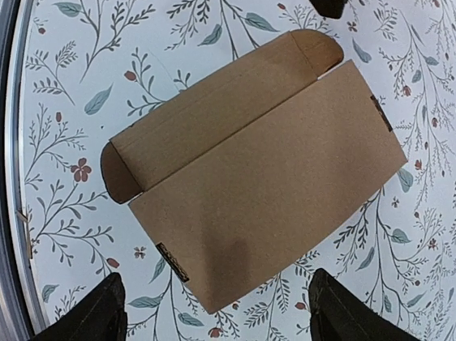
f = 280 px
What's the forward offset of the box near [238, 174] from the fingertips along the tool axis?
78 millimeters.
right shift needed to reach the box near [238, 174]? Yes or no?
Yes.
